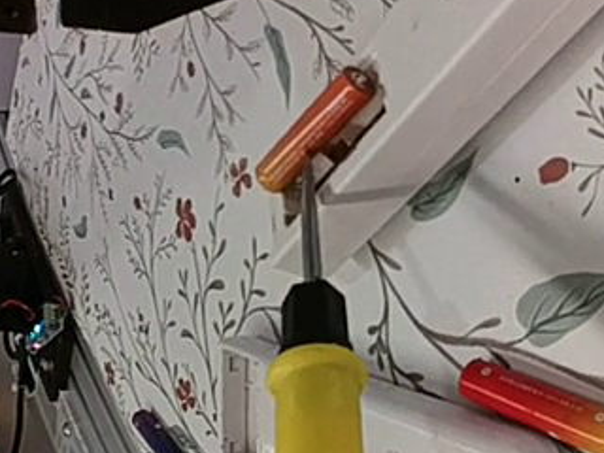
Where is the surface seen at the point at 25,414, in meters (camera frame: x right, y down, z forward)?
(-0.243, 0.162, 0.513)

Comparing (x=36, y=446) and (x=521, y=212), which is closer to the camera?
(x=521, y=212)

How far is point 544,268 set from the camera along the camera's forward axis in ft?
0.460

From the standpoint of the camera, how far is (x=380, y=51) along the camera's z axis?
0.491 feet

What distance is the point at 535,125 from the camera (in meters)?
0.141

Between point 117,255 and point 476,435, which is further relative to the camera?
point 117,255

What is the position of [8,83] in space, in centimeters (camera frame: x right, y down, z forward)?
(-29.3, -14.4, 58.9)

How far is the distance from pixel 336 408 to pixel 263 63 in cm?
15.1

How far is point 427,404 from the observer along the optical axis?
153 millimetres

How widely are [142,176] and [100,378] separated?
0.436 feet

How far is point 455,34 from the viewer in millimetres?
128

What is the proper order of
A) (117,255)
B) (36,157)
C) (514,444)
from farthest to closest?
1. (36,157)
2. (117,255)
3. (514,444)

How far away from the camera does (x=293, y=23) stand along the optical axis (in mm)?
212

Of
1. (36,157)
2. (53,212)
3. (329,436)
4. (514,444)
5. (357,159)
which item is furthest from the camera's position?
(36,157)

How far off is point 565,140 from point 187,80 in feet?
0.585

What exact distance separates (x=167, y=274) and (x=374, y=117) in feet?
0.534

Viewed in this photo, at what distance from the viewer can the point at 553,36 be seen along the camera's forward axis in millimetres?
124

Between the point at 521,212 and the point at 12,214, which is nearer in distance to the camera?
the point at 521,212

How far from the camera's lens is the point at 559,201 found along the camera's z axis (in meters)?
0.137

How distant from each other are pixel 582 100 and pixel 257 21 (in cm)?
13.4

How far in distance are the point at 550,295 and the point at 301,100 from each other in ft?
0.350

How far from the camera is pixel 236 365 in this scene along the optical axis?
22.6 centimetres

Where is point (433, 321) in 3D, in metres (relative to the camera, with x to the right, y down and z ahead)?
(0.035, 0.025, 0.166)
